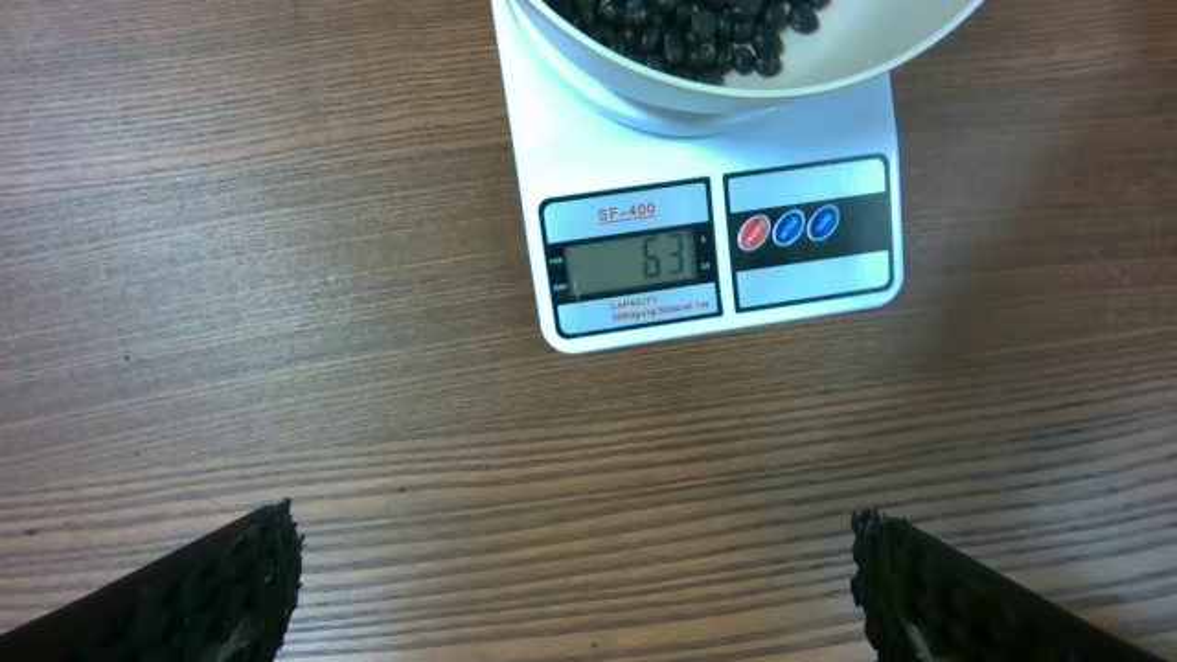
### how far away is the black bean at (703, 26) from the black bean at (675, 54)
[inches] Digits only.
0.5

